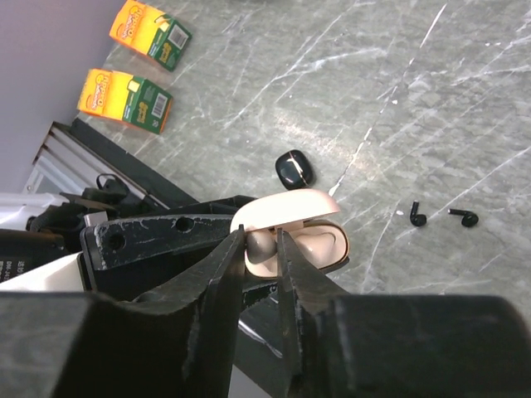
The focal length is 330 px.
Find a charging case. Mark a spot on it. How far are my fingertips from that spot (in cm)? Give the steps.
Where the fingertips would meet: at (259, 237), depth ≈ 14.9 cm
Charging case: at (294, 211), depth ≈ 14.5 cm
Forward = object depth - fingertip depth = 14.5 - 14.9 = -0.4 cm
Right of the fingertips ≈ 1.5 cm
Down from the fingertips ≈ -1.2 cm
Straight-line distance = √(forward² + right² + down²) = √((-0.4)² + 1.5² + (-1.2)²) = 2.0 cm
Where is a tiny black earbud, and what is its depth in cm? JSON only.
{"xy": [470, 219], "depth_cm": 36.5}
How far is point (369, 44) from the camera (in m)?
0.438
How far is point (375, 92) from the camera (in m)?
0.427
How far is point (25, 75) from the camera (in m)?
0.559
